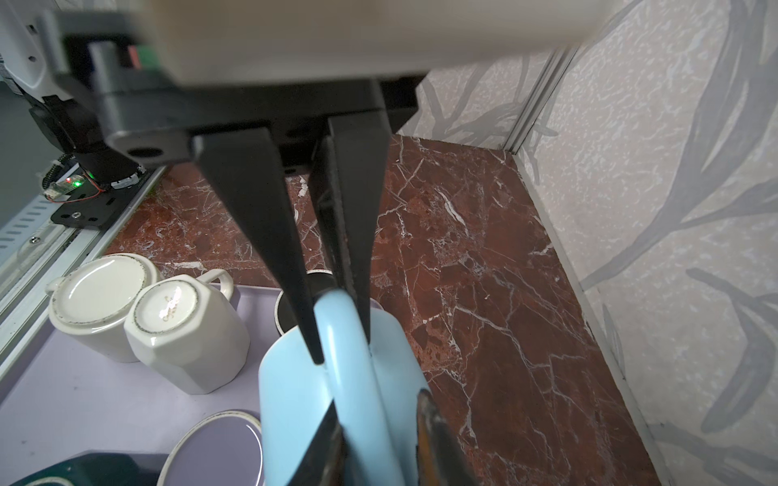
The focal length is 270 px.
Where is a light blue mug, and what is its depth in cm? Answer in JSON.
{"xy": [371, 377], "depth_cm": 7.5}
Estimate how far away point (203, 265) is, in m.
0.38
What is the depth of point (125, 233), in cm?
39.1
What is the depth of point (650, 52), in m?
0.41
